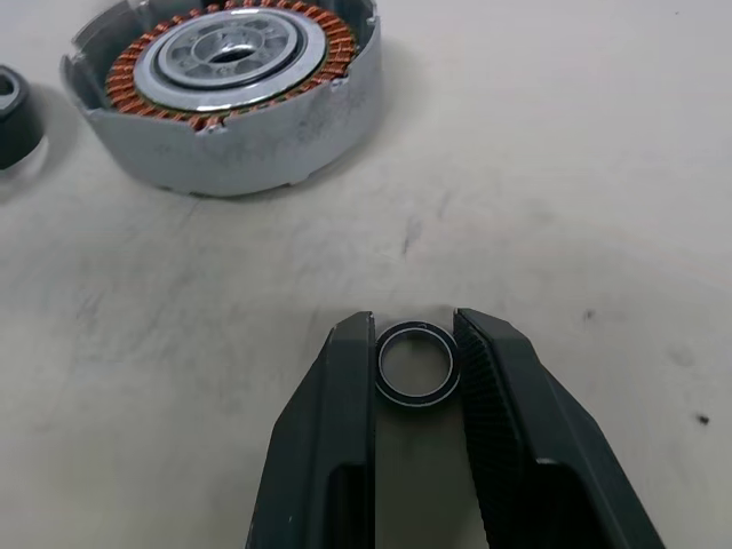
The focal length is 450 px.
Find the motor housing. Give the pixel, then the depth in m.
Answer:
(229, 85), 0.124 m

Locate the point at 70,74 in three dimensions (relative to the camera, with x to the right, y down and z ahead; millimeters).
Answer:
(-84, -61, 133)

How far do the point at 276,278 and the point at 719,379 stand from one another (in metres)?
0.101

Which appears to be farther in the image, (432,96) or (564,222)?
(432,96)

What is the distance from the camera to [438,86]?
0.153 meters

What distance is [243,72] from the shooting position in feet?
0.413

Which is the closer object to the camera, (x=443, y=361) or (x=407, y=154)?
(x=443, y=361)

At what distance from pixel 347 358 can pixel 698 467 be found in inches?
2.81

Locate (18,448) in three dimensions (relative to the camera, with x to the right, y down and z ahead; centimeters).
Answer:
(-6.9, 3.4, 9.2)

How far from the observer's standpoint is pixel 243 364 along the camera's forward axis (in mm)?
100

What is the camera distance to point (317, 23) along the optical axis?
144mm

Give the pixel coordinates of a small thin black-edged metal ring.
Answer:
[419, 364]

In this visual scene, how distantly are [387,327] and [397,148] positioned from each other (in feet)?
0.200

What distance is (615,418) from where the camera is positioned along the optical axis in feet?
0.299

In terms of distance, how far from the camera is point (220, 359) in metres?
0.101

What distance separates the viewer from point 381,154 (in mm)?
136

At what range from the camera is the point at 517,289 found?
0.358 feet

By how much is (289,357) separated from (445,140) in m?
0.082

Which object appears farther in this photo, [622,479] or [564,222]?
[564,222]
